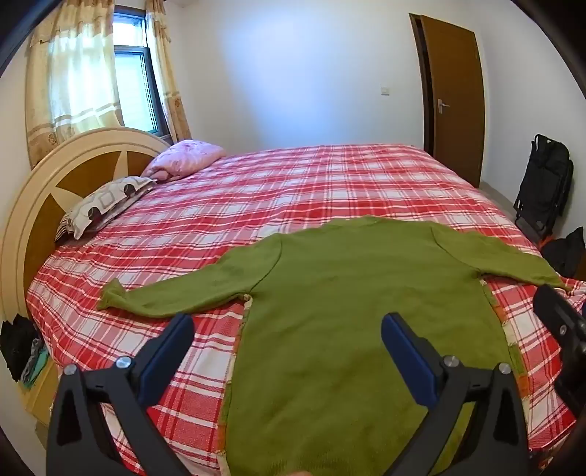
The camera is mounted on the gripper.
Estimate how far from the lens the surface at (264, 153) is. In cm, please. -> 135.6 cm
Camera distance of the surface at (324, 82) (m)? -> 1.740 m
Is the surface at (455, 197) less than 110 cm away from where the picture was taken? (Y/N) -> Y
